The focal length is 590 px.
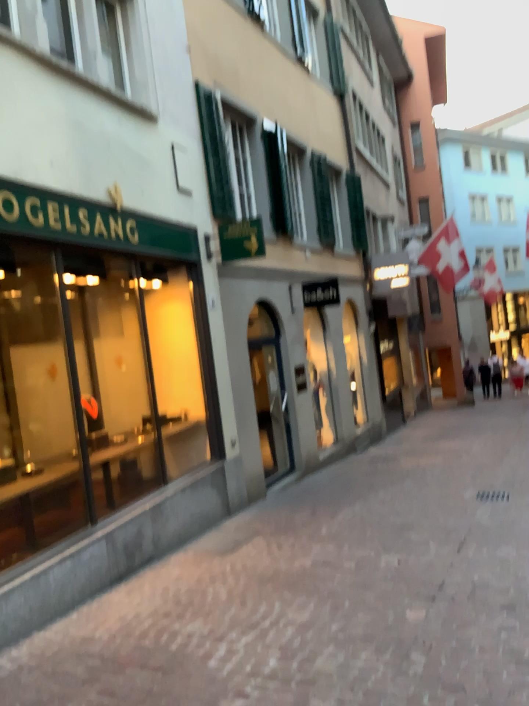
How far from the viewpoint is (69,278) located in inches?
185

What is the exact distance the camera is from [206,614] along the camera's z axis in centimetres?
383

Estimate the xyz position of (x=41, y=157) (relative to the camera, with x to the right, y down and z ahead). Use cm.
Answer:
(-161, -137, 428)

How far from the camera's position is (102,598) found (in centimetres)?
434

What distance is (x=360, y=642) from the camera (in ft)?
10.6

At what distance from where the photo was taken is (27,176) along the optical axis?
421cm

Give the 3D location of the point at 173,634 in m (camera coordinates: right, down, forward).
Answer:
(-0.55, 1.76, 3.59)

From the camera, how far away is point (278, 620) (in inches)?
143

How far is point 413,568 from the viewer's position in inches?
170

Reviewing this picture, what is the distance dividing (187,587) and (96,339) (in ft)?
6.93

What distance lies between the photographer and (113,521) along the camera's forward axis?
475 cm

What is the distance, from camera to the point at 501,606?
3557mm

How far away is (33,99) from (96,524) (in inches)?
129

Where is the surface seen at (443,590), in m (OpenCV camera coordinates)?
(1.19, 1.61, 3.88)
